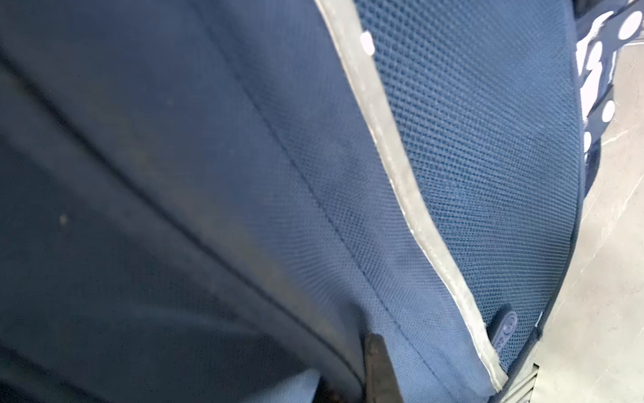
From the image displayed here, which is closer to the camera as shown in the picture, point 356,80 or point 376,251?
point 356,80

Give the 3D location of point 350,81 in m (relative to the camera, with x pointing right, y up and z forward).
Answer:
(0.006, 0.023, 0.060)

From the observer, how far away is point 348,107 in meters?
0.062

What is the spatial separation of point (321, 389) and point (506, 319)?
0.353 ft

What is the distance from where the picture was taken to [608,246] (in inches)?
22.81

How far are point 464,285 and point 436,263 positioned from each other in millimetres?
24

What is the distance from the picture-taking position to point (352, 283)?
3.52 inches

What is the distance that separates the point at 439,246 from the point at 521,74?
57 mm

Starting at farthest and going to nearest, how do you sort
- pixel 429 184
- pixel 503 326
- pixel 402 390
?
pixel 503 326 > pixel 402 390 > pixel 429 184

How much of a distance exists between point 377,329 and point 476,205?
0.172ft

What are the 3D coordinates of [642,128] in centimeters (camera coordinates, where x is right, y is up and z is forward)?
(68.1, 14.3, 54.8)

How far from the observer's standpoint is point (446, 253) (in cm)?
10.2

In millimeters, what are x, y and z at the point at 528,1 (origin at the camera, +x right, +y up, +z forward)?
(55, 50, 71)

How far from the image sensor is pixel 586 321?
59.2 centimetres

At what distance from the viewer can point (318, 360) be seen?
77 mm

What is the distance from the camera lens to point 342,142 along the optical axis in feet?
0.216

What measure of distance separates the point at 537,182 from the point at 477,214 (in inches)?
1.39

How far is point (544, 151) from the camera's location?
10.6cm

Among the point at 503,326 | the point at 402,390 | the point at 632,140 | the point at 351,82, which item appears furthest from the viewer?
the point at 632,140

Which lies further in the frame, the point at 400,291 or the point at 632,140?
the point at 632,140

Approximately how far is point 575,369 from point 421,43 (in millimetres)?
836

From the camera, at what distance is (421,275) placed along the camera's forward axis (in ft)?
0.329
